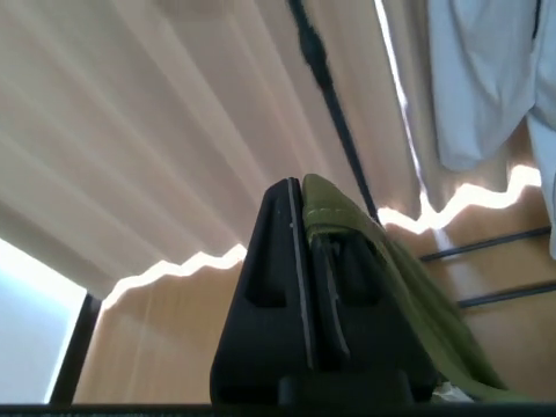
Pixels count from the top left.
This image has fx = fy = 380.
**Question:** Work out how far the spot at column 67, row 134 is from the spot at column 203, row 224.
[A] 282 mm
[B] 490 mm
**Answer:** [B]

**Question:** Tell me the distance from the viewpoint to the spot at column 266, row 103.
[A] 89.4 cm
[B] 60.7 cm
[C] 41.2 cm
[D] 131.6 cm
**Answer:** [A]

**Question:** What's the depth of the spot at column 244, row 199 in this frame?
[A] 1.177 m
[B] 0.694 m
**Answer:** [A]

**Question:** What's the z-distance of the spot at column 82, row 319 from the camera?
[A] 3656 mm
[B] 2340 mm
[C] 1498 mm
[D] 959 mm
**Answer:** [C]

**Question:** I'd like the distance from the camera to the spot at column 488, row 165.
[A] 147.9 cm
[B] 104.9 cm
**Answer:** [B]

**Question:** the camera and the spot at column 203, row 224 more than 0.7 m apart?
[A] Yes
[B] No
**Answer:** [A]

